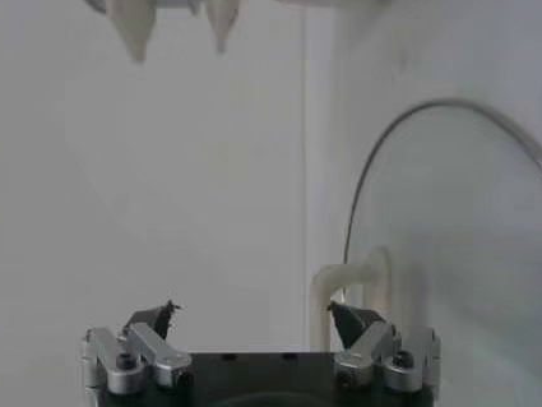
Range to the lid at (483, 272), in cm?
21.4 centimetres or so.
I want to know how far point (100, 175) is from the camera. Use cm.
It's 55.8 centimetres away.
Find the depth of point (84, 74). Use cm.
55.4 centimetres from the camera.
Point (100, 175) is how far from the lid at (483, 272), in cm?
Roughly 48.9 centimetres.
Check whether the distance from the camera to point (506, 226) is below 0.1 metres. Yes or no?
no
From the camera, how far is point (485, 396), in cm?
21.1 centimetres from the camera.
